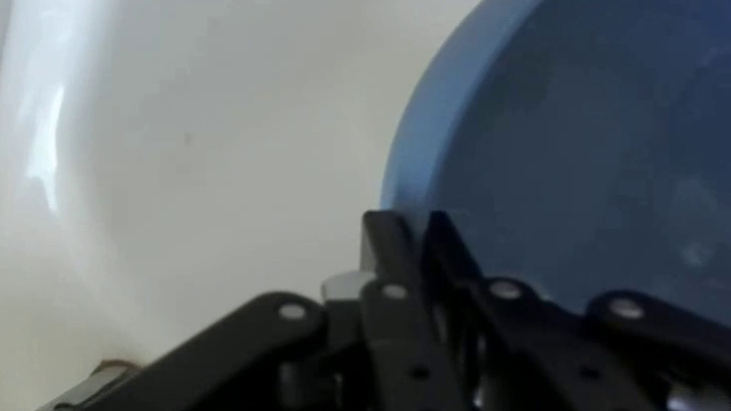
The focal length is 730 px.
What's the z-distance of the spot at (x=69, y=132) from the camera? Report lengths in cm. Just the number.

27.4

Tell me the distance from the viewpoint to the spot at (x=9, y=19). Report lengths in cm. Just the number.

26.6

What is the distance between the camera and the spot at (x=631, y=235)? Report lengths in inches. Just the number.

10.2

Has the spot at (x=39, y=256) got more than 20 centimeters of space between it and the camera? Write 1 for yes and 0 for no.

1

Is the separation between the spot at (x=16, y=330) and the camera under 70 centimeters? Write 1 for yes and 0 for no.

1

